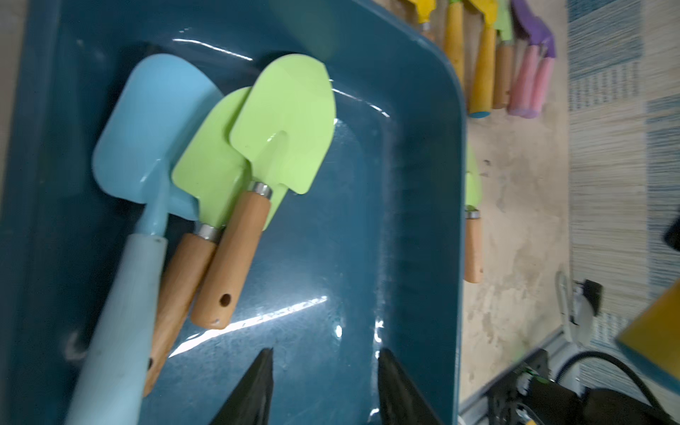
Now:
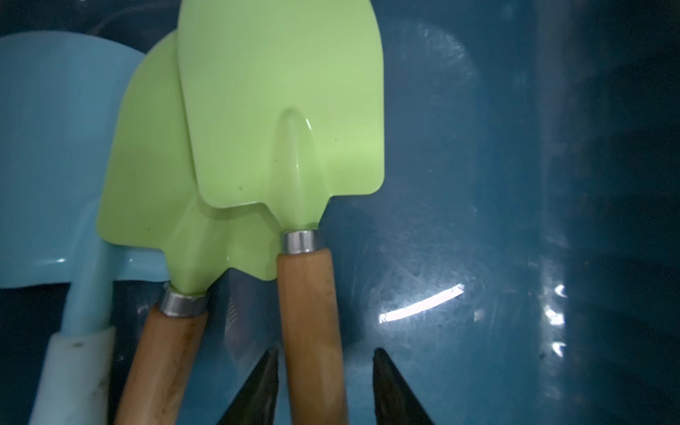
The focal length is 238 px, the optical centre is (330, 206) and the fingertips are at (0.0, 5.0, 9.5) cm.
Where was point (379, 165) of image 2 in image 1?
[311, 178]
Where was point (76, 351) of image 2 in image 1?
[156, 244]
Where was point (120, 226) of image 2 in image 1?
[184, 176]
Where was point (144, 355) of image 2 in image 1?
[186, 260]
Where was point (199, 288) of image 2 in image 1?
[220, 226]
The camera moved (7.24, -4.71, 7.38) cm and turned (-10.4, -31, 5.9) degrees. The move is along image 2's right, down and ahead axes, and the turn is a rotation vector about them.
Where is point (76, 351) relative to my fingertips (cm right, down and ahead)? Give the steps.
Same point in image 1: (156, 244)
Lens distortion: small
Without the rotation = (156, 244) rotated by (10.4, 31, -5.9) degrees = (311, 205)
Shift in x = 311 - 76 = 235 px
Pixels from centre = 311 - 330 = -19 px
Depth = (focal length × move right - pixels from centre × move ahead) / shift = (238 × 7.24 - (-19) × 7.38) / 235 = (1723.12 - (-140.22)) / 235 = 1863.34 / 235 = 7.9 cm
Right of the camera ≈ -8.5 cm
Down from the camera ≈ 4.6 cm
Offset = (right, down, depth) - fingertips = (-8.5, 4.6, 7.9) - (0.0, 5.0, 9.5) = (-8.5, -0.4, -1.6) cm
Would the fingertips close on that exact spot? no
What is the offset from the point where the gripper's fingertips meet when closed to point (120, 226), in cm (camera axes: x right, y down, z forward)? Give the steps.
Same point in image 1: (184, 176)
Lens distortion: small
Without the rotation = (184, 176) rotated by (10.4, 31, -5.9) degrees = (322, 145)
Shift in x = 322 - 120 = 202 px
Pixels from centre = 322 - 330 = -8 px
Depth = (focal length × move right - pixels from centre × move ahead) / shift = (238 × 7.24 - (-8) × 7.38) / 202 = (1723.12 - (-59.04)) / 202 = 1782.16 / 202 = 8.8 cm
Right of the camera = (x - centre x) × depth / focal length = (120 - 330) × 8.8 / 238 = -7.8 cm
Down from the camera = (y - centre y) × depth / focal length = (226 - 206) × 8.8 / 238 = 0.7 cm
Offset = (right, down, depth) - fingertips = (-7.8, 0.7, 8.8) - (0.0, 5.0, 9.5) = (-7.8, -4.3, -0.7) cm
Would the fingertips close on that exact spot? no
